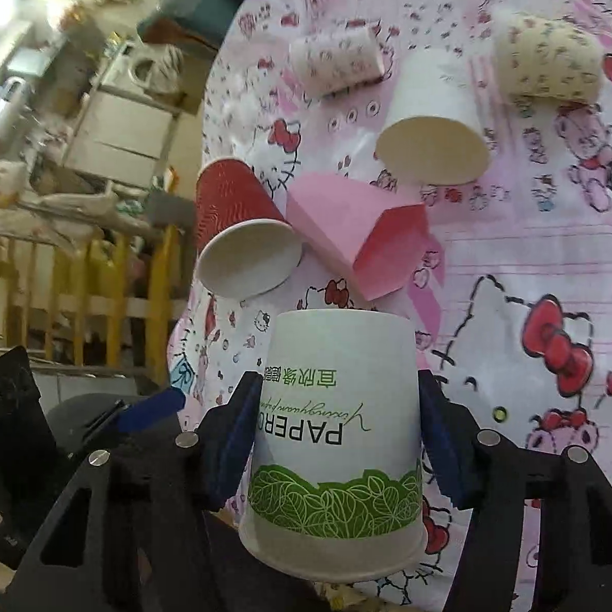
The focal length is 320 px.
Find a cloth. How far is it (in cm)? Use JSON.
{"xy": [607, 238], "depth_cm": 13.6}
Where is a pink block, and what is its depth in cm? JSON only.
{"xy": [369, 233], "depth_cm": 16.8}
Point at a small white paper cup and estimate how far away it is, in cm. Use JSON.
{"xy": [432, 140], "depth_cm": 16.1}
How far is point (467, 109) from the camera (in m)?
0.149
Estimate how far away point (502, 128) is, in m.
0.181
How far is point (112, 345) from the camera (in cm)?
135.6
